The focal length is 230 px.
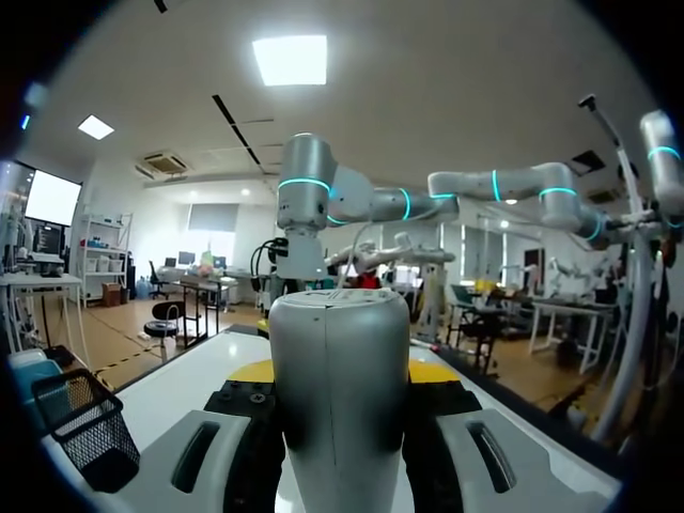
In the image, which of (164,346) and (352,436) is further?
(164,346)

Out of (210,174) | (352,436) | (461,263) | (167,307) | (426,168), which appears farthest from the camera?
(461,263)

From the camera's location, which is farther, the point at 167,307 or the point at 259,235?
the point at 259,235

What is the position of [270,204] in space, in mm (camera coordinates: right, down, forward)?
(-1701, -1332, 4723)

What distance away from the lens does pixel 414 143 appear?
8.308 ft

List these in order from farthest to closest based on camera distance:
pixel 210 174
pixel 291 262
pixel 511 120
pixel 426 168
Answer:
pixel 210 174
pixel 426 168
pixel 511 120
pixel 291 262

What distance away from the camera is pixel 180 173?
3279 millimetres

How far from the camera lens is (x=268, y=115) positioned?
2064mm

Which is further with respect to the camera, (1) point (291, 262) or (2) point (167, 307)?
(2) point (167, 307)

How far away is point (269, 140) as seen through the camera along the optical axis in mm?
2611

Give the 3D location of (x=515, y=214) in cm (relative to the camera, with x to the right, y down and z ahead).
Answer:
(370.3, -110.6, 389.1)

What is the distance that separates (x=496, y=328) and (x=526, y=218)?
11.094 ft

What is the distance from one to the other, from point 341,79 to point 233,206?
13.081ft

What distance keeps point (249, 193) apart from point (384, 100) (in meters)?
3.58

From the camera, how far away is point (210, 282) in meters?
1.82

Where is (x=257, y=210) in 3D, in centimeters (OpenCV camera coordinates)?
(-200.9, -121.2, 466.0)

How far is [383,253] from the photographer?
1618 millimetres

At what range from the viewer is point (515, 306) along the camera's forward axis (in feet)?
11.74

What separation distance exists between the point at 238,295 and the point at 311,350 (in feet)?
17.20

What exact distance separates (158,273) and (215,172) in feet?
9.03

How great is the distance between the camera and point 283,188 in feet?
1.26

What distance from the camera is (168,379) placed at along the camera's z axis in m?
0.24

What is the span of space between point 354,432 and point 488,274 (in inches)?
201.42
